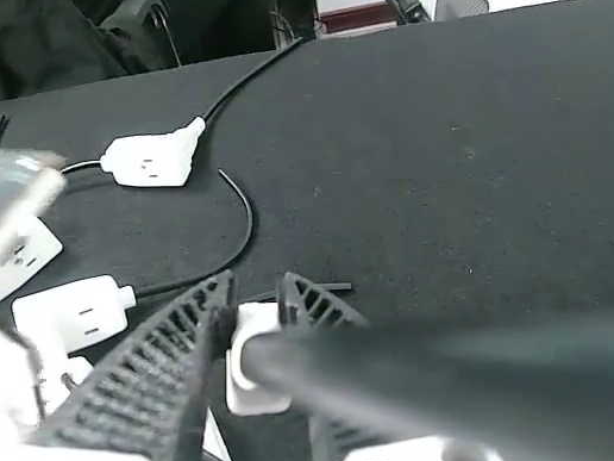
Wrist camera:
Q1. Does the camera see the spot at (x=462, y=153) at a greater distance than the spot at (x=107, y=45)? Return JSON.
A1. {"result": false}

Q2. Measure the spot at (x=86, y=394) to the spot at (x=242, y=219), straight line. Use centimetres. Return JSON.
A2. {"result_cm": 22.9}

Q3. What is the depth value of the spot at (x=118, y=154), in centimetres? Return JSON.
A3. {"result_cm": 33.6}

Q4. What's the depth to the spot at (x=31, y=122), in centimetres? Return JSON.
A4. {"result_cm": 40.9}

